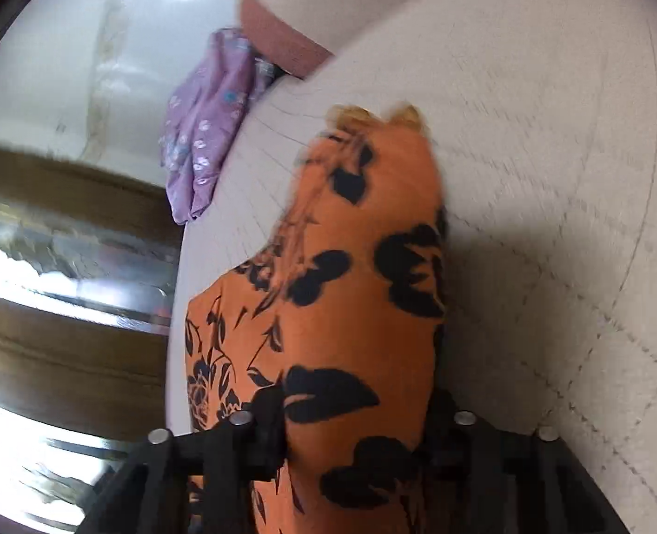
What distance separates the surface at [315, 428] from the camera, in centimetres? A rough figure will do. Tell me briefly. About 7 centimeters.
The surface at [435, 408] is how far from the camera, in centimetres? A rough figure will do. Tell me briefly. About 8 centimeters.
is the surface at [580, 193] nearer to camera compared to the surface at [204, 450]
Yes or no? No
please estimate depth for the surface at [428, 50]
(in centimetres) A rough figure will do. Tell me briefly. Looks like 19 centimeters.
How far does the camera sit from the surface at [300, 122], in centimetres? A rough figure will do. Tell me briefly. Around 32 centimeters.
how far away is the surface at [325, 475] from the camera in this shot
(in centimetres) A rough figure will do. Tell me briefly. Somewhere near 6 centimeters.
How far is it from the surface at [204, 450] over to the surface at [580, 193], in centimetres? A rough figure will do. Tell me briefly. About 17 centimeters.
